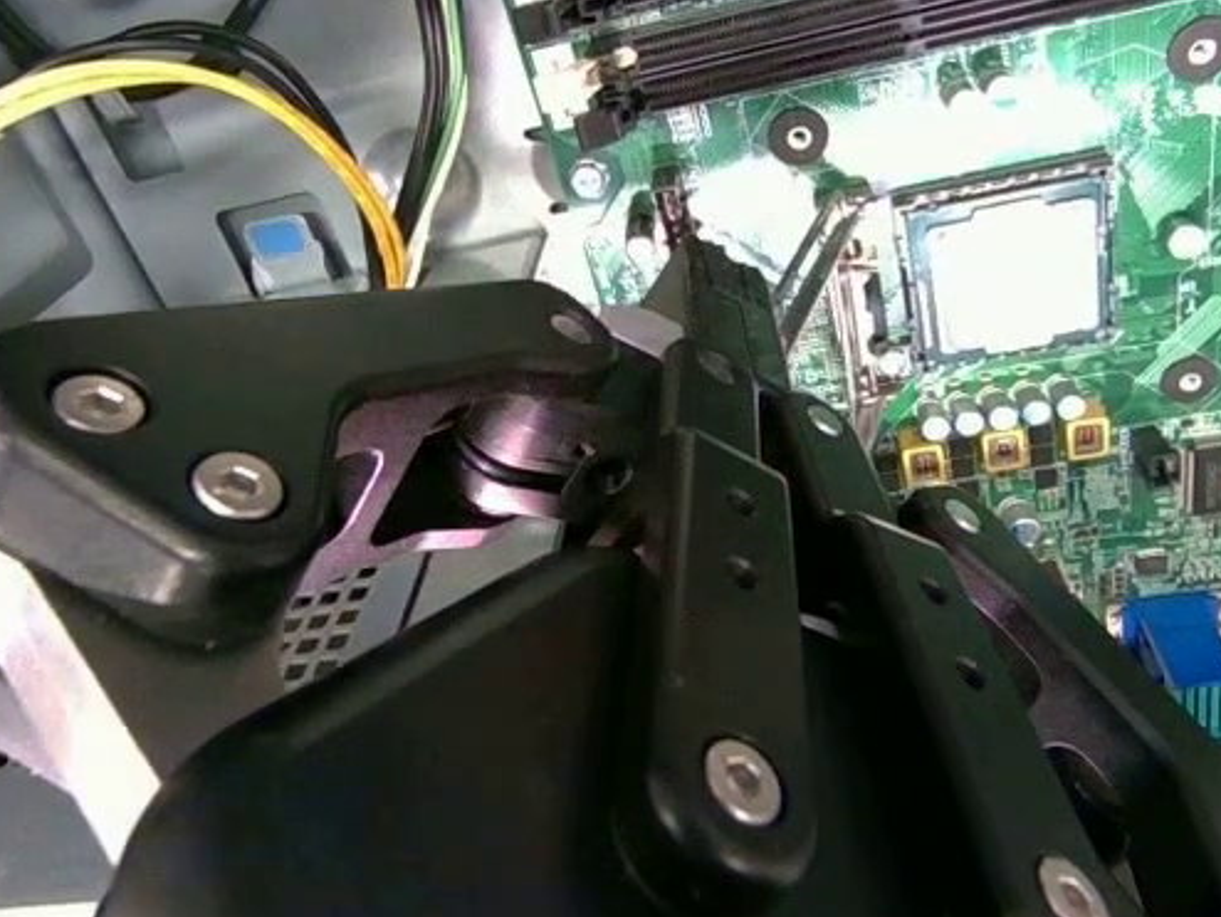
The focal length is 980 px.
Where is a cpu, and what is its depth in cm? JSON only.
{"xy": [1014, 268], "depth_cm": 19.9}
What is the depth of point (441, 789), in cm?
6.2
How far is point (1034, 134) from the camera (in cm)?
19.1
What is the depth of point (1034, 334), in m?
0.21
